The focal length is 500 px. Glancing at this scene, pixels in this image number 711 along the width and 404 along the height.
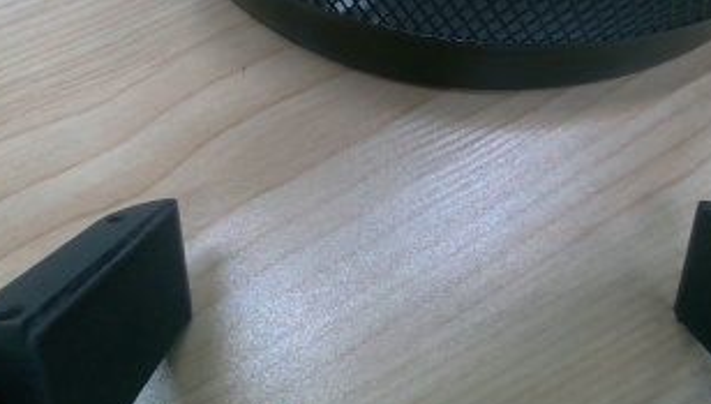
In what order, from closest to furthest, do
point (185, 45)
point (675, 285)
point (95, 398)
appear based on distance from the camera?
1. point (95, 398)
2. point (675, 285)
3. point (185, 45)

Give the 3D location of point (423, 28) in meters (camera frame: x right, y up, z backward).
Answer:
(0.014, 0.036, -0.104)

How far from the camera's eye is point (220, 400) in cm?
9.4

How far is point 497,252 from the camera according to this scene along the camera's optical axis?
0.103 metres

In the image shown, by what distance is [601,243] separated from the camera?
10.2 cm

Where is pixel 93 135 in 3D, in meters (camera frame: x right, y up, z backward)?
(-0.060, 0.016, -0.119)

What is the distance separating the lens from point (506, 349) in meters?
0.095

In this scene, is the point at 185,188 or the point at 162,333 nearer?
the point at 162,333

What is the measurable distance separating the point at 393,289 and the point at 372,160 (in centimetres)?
3.0

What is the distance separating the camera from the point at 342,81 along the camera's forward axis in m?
0.122

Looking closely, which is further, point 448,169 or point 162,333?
point 448,169

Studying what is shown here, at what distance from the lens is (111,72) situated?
0.126 m

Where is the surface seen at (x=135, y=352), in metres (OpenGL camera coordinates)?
(-0.031, -0.021, -0.073)

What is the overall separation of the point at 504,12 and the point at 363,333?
0.227ft

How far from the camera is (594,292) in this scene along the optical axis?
0.323 feet

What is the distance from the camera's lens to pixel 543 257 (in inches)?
4.01

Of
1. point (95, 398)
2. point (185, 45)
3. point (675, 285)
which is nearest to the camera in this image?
point (95, 398)

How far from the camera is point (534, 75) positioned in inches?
4.40

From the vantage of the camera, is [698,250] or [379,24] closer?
[698,250]

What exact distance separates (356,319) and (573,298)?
0.044 m

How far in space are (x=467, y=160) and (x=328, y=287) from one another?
4.2 centimetres

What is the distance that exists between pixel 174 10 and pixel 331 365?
9.9cm

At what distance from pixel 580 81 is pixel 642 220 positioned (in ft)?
0.117
